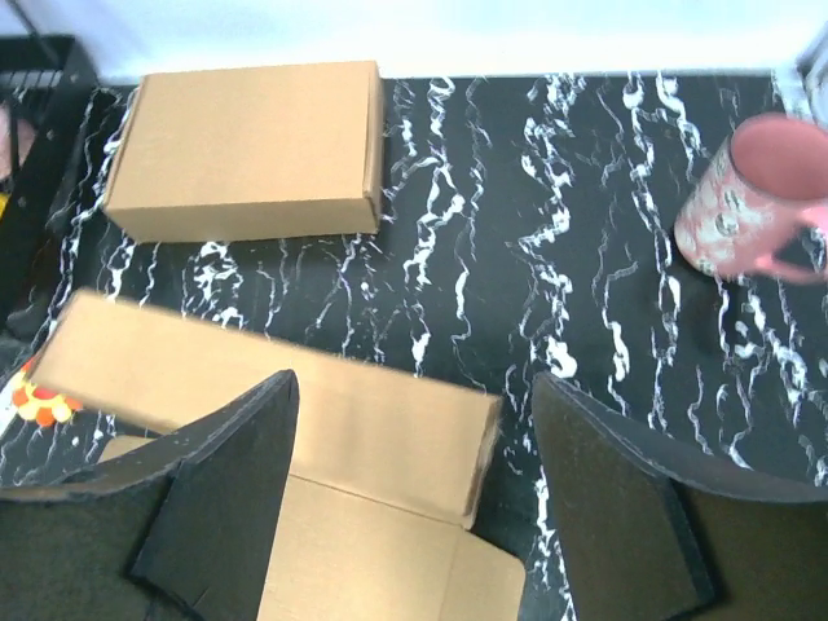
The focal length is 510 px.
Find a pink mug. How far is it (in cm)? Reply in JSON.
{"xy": [763, 188], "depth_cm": 37.7}
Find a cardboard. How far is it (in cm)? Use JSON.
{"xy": [352, 556], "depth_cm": 39.6}
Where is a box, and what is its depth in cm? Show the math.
Pixel: (256, 152)
Edge pixels: (114, 161), (381, 146)
Size in the image = sqrt((381 - 114)^2 + (161 - 146)^2) = 267 px
True size: about 26.9 cm
Distance = focal length * true size / size in the image = 510 * 26.9 / 267 = 51.4 cm
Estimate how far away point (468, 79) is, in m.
0.597
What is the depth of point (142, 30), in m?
0.601
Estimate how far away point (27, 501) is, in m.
0.047
